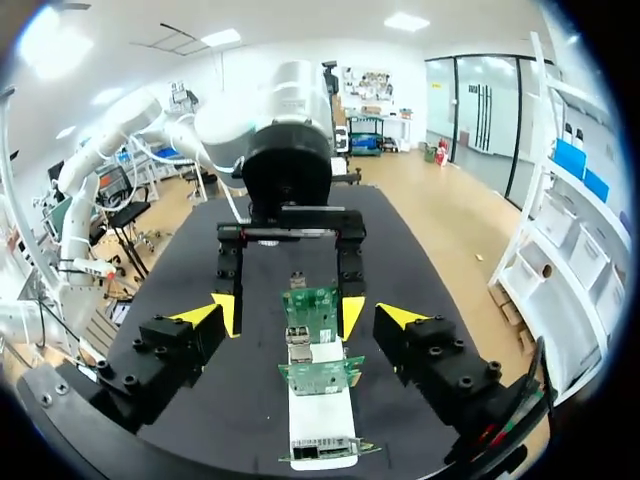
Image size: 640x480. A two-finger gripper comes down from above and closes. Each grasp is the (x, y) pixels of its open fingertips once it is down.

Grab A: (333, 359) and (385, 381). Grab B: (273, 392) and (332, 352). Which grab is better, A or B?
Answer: B

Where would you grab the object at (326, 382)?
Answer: [[276, 367], [366, 363]]

